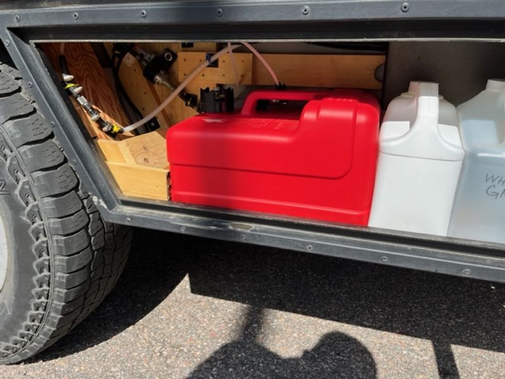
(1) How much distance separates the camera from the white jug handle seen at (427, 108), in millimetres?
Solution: 1162 millimetres.
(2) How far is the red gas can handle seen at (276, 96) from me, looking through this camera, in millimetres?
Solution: 1339 millimetres.
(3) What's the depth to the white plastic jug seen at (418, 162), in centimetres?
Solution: 115 centimetres.
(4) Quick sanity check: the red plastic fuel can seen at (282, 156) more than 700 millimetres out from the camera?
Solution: Yes.
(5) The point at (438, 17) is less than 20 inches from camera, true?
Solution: No.
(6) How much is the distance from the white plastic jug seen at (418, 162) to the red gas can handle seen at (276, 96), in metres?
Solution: 0.34 metres.
